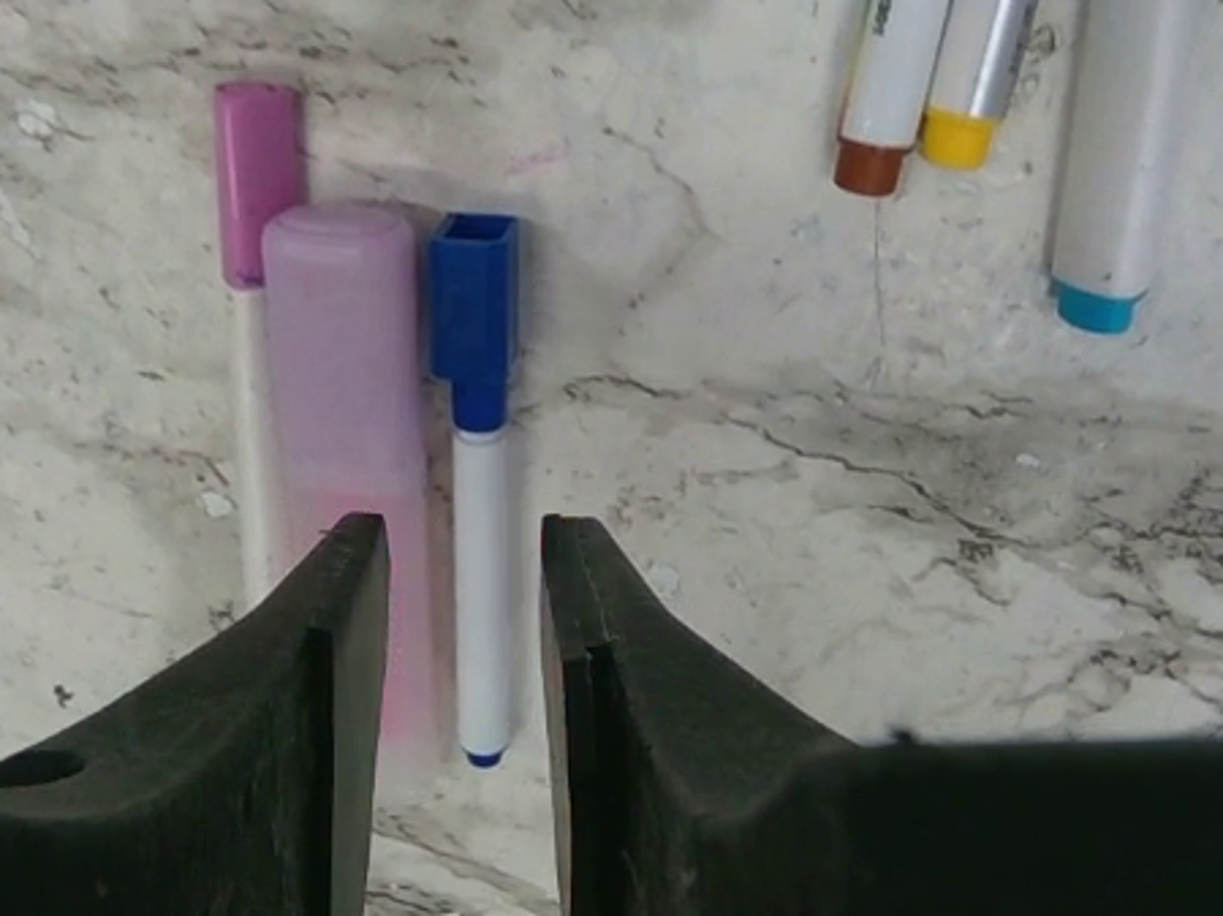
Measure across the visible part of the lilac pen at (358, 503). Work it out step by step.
Physical size ≈ 2.3 cm
Edge pixels: (285, 507), (424, 500)
Apparent size = √((424 - 285)² + (507 - 500)²) = 139 px
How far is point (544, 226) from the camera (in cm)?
18.3
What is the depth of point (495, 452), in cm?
19.5
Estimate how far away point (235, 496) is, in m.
0.216
